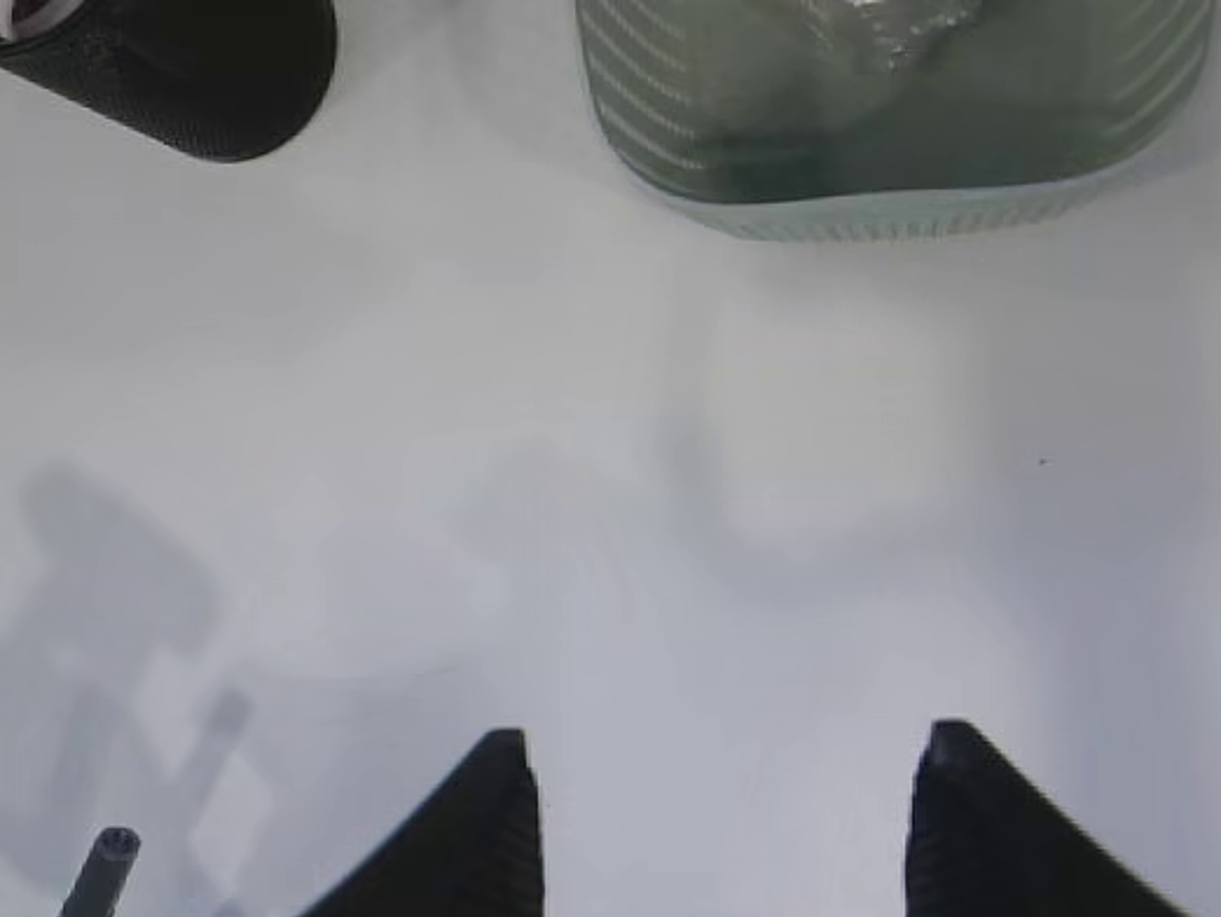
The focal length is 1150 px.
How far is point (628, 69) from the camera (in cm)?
31.0
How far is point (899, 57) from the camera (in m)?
0.35
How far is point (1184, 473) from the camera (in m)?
0.35
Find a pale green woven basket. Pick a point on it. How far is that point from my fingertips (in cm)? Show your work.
Where the fingertips would meet: at (716, 757), depth ≈ 12.1 cm
Pale green woven basket: at (766, 134), depth ≈ 36.6 cm
Forward = object depth - fingertip depth = 36.6 - 12.1 = 24.5 cm
Right of the fingertips ≈ 1.3 cm
Down from the fingertips ≈ -14.7 cm
Straight-line distance = √(forward² + right² + down²) = √(24.5² + 1.3² + (-14.7)²) = 28.6 cm
